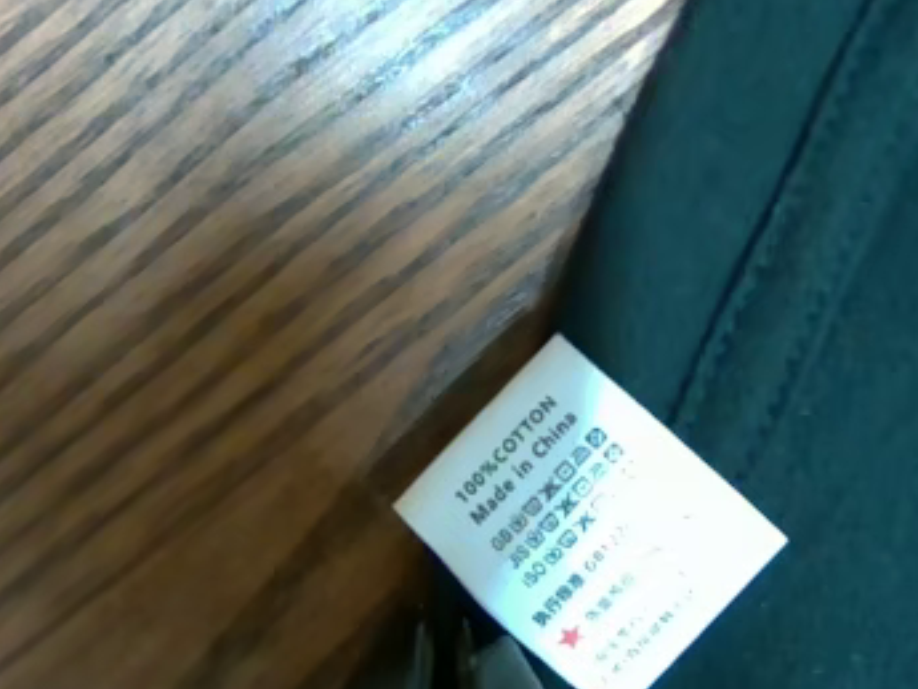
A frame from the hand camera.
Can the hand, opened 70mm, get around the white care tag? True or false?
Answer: True
